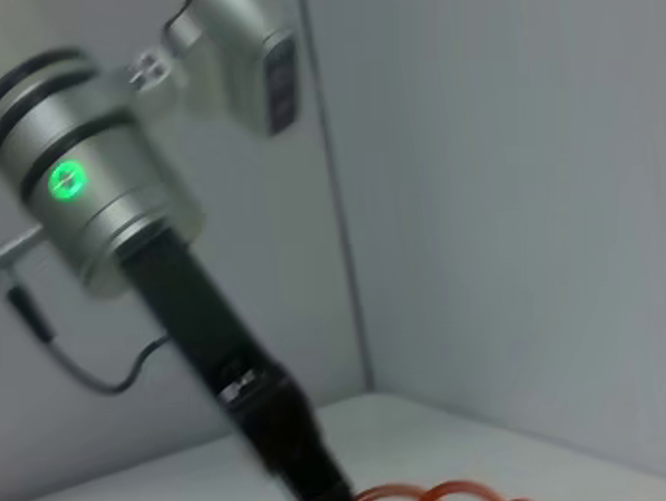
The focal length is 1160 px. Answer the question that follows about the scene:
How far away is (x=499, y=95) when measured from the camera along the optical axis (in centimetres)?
71.1

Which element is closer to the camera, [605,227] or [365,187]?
[605,227]

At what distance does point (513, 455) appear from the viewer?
76.0 centimetres

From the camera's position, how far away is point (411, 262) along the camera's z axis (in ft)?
2.820

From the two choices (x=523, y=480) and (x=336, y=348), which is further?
(x=336, y=348)

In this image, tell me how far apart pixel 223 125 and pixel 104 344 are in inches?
7.55

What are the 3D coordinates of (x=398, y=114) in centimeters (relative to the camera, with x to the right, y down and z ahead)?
(4.6, -9.6, 82.3)

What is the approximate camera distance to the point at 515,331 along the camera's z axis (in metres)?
0.766

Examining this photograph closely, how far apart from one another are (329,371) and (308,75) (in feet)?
0.791

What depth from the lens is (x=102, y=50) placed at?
854 millimetres

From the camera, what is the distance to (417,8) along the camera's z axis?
2.510 ft

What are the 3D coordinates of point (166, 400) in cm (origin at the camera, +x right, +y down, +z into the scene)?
(-13.1, 11.7, 90.1)

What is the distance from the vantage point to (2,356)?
848mm

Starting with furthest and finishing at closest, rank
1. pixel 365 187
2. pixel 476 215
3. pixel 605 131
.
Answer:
pixel 365 187
pixel 476 215
pixel 605 131

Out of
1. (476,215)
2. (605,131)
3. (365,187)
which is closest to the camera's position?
(605,131)

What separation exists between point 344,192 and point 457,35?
22.2 centimetres

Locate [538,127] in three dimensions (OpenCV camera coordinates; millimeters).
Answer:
(119, -72, 687)

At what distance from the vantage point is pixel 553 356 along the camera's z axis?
2.416ft

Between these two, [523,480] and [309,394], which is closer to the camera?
[523,480]

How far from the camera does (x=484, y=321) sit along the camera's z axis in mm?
796

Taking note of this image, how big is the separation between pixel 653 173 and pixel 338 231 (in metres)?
0.370

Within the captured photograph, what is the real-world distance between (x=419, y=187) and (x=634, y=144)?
0.225 m

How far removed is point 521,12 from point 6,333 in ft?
1.430
